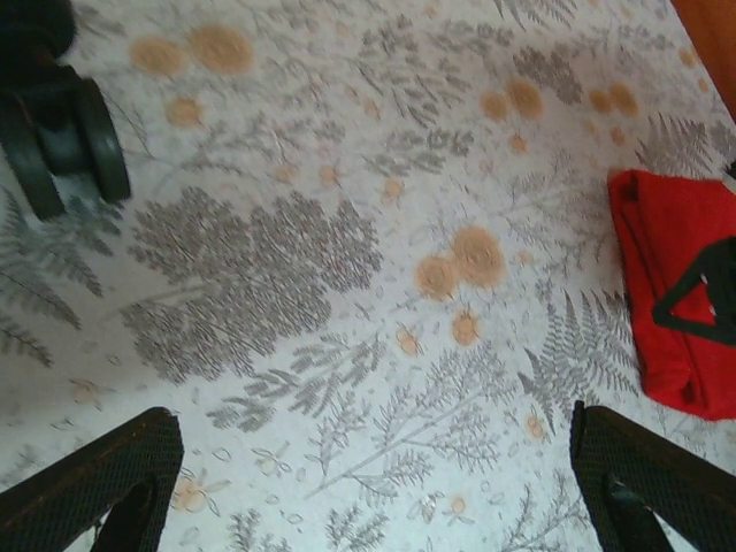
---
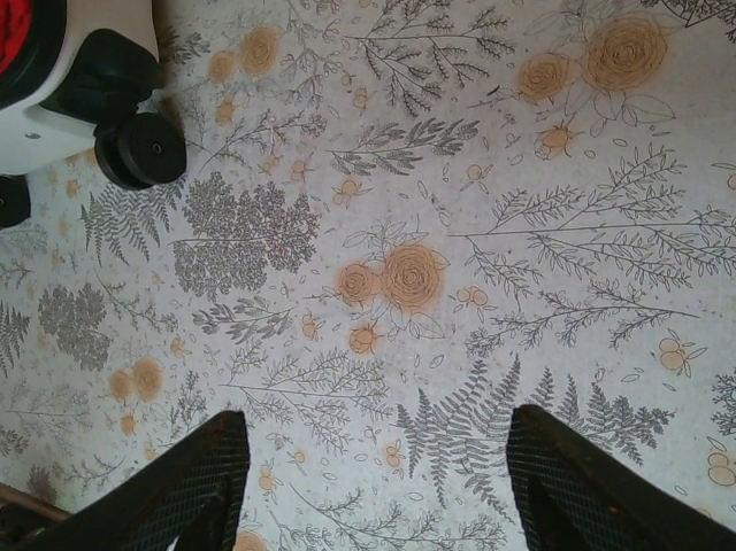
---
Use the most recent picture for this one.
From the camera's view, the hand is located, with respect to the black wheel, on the right.
